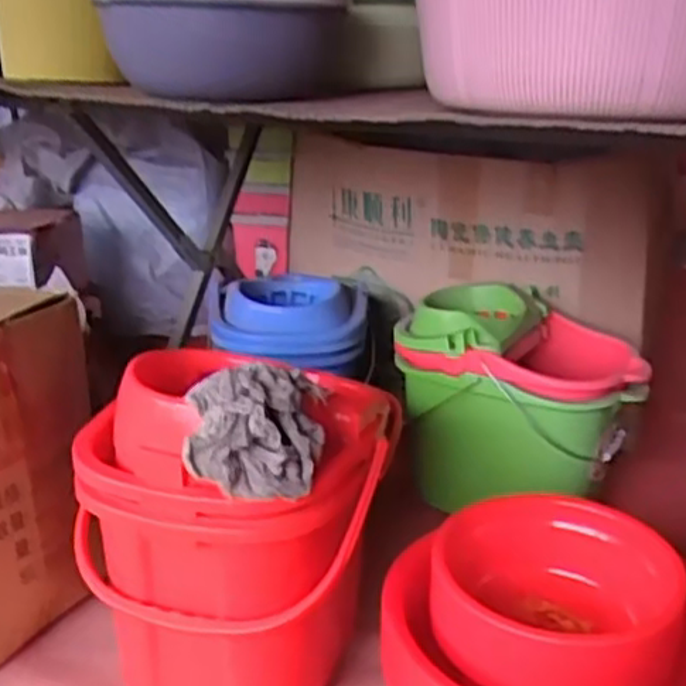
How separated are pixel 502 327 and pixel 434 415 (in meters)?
0.17

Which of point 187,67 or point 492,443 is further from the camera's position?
point 492,443

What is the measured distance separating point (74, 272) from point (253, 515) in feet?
3.91

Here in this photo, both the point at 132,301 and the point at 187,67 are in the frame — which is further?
the point at 132,301

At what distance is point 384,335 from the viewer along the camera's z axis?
5.402 feet

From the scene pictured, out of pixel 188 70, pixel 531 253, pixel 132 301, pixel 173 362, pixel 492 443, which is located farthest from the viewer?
pixel 132 301

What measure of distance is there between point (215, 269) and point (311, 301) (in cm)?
33.8

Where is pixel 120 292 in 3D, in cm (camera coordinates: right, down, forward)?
(-51.5, -11.8, 201.8)

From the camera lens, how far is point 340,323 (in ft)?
4.41

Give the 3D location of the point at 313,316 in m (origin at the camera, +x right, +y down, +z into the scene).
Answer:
(-0.046, -0.042, 1.346)

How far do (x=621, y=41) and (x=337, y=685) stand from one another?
29.63 inches

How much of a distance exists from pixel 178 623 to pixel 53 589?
0.986 ft

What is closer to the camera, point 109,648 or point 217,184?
point 109,648

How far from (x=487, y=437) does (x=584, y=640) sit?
517mm

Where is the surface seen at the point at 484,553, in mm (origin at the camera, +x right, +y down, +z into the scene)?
(156, 233, 967)

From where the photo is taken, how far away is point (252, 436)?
2.529 feet

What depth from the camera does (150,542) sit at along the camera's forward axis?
84.2cm

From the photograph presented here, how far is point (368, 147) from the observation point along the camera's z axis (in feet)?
4.68

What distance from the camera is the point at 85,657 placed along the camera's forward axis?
1.08m

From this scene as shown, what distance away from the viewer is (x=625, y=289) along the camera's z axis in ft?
4.75

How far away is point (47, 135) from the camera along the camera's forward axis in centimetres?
195.8

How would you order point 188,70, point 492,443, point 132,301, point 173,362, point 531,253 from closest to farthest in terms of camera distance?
point 173,362 → point 188,70 → point 492,443 → point 531,253 → point 132,301

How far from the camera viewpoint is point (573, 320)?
144.5cm
